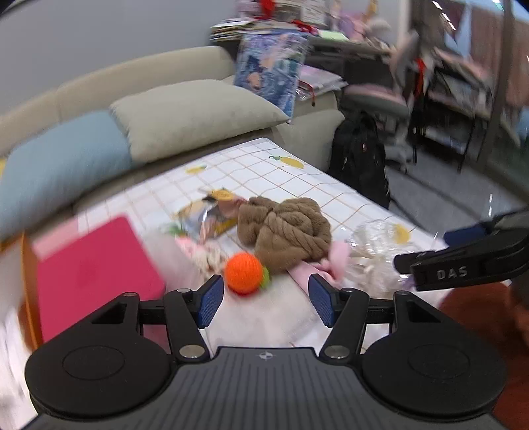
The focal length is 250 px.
I'm curious how wide the brown knit is.
Options: 122 mm | 42 mm | 72 mm
122 mm

Estimate depth: the pink box.
Options: 1354 mm | 163 mm | 669 mm | 330 mm
163 mm

